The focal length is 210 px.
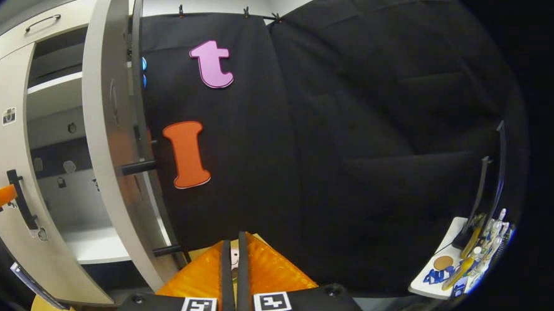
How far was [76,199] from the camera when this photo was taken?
41.0 centimetres

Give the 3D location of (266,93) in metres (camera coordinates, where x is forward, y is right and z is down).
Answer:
(1.047, -0.043, -0.377)

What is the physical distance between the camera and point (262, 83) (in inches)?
40.65

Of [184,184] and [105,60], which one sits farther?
[184,184]

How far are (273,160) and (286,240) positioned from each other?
60.2cm

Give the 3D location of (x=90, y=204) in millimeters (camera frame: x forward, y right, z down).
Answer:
(442, -614, 198)

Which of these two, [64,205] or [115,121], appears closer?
[115,121]

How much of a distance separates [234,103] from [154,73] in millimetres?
429

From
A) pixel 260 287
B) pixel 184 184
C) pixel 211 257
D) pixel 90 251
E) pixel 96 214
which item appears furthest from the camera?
pixel 184 184

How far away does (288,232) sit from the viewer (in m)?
1.197

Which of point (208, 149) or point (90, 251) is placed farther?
point (208, 149)

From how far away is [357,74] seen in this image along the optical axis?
0.836m

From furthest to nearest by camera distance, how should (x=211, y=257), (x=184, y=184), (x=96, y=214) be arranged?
(x=184, y=184), (x=96, y=214), (x=211, y=257)

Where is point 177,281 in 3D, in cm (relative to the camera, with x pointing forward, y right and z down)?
(7.3, -4.5, 7.3)

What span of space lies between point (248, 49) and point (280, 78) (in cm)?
25.9

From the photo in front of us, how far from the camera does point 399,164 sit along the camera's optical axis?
0.798m

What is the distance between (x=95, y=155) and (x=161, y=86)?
0.829 metres

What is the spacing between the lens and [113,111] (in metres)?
0.129

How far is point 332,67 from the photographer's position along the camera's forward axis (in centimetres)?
91.3

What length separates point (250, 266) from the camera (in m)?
0.094

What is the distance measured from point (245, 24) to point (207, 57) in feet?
1.292

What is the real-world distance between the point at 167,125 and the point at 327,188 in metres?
0.880

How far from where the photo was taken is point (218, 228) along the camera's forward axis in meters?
0.951
